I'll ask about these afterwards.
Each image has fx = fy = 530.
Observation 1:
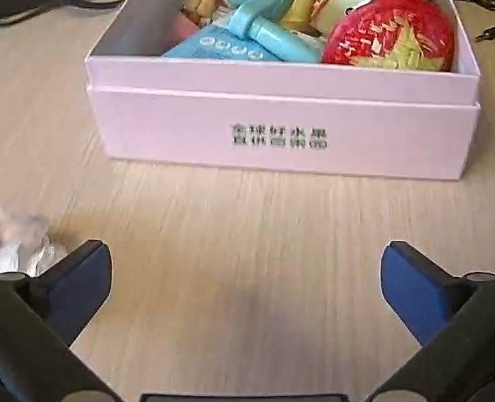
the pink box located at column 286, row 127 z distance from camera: 259 millimetres
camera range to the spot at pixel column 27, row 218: 243 millimetres
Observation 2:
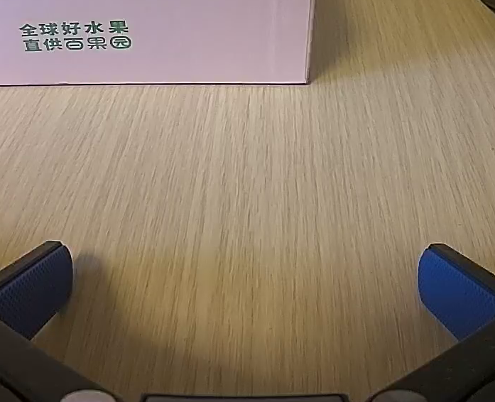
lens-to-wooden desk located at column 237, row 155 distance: 195 millimetres
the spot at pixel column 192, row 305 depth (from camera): 153 millimetres
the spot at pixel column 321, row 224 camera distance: 173 millimetres
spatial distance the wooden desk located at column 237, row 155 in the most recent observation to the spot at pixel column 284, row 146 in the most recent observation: 18 millimetres
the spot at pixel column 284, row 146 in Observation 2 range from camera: 199 millimetres
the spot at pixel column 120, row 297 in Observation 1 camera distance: 236 millimetres
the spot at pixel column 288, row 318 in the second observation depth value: 150 millimetres
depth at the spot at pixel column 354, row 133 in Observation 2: 205 millimetres
